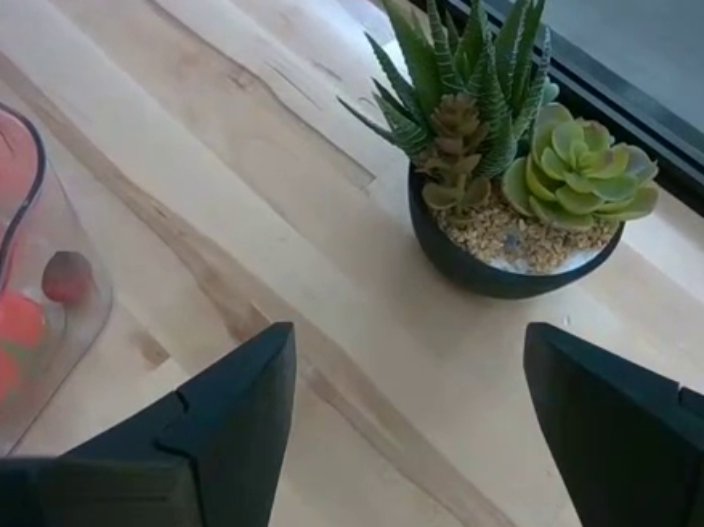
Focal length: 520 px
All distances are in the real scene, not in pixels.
distance between point (372, 460) and point (124, 366):
122 millimeters.
farther from lens, point (582, 124) or point (170, 138):
Point (170, 138).
depth to point (226, 324):
258 millimeters.
estimated 3D distance, point (414, 492) to point (690, 458):
189 millimeters.
viewer distance to point (690, 458):
59 millimeters.
point (414, 492) depth value:
231 millimeters.
